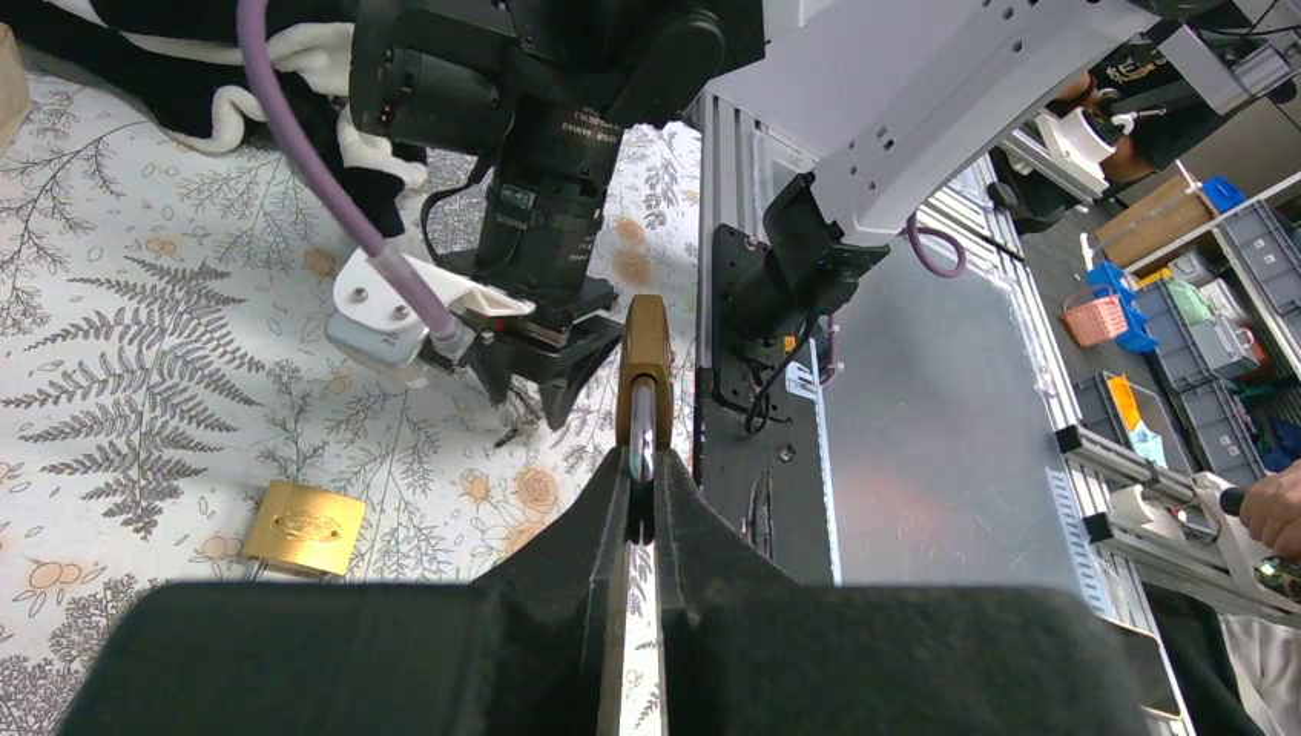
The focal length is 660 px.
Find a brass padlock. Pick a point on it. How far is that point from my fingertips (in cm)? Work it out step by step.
Where the fingertips would meet: pixel (644, 458), depth ~ 14.9 cm
Brass padlock: pixel (304, 529), depth ~ 32.3 cm
Ahead = object depth - fingertip depth = 32.3 - 14.9 = 17.4 cm
Right of the fingertips ~ -17.0 cm
Down from the fingertips ~ 5.8 cm
Straight-line distance = sqrt(ahead**2 + right**2 + down**2) = sqrt(17.4**2 + (-17.0)**2 + 5.8**2) = 25.0 cm
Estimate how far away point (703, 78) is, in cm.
25.9
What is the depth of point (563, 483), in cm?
42.7
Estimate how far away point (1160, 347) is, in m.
3.316
